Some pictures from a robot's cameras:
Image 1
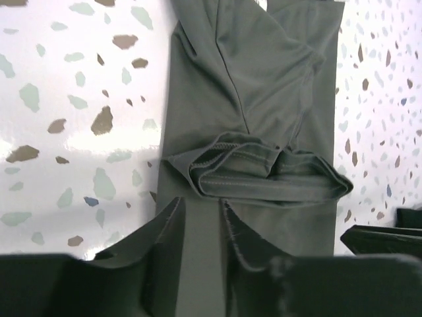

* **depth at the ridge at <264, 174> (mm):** 249
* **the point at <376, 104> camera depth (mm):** 390
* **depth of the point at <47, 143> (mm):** 187
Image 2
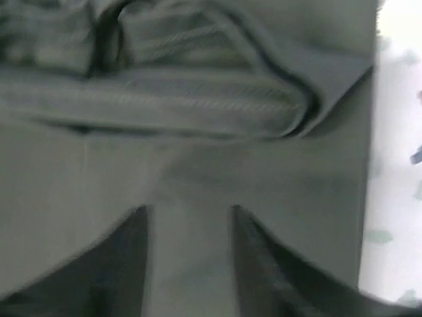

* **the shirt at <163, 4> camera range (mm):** 187
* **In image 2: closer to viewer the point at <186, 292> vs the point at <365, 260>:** point at <365, 260>
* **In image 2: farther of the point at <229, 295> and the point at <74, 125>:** point at <229, 295>
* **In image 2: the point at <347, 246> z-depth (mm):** 203
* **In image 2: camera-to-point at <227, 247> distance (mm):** 225
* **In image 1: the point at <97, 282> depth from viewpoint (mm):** 31
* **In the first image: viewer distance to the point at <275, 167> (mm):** 265
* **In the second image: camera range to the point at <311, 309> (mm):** 65
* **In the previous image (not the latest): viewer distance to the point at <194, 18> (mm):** 229
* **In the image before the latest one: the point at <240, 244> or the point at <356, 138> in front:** point at <240, 244>
